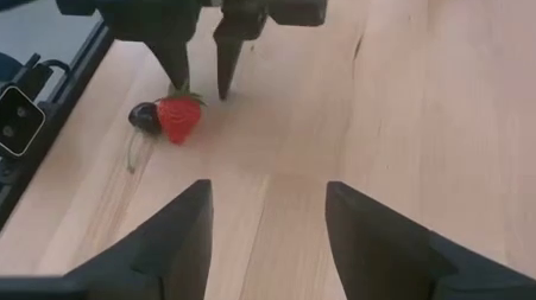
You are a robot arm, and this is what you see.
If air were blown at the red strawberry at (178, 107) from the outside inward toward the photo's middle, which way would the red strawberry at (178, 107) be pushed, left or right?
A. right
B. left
A. right

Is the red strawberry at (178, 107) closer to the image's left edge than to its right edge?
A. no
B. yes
B. yes

